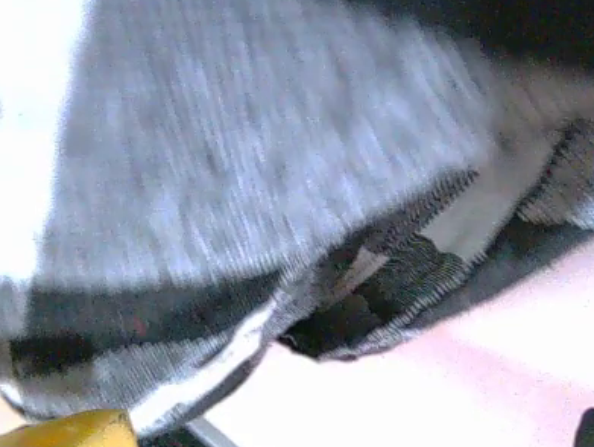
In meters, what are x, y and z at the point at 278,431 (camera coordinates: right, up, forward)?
(-0.008, -0.097, 0.279)

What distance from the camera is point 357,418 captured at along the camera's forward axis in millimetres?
213

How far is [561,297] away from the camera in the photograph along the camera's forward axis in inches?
4.66

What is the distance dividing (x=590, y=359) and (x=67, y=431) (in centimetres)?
10.0

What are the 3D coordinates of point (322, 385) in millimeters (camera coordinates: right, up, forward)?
(10, -60, 220)

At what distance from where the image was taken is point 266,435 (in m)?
0.29

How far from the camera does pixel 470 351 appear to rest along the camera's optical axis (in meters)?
0.15

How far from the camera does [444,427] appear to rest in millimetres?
175

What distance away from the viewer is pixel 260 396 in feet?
0.90

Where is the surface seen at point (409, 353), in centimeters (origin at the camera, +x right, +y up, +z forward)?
(3.2, -3.7, 16.9)

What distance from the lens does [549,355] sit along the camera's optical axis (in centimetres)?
12.9

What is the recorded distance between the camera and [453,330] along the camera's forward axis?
14.9cm

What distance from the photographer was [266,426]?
28.8cm
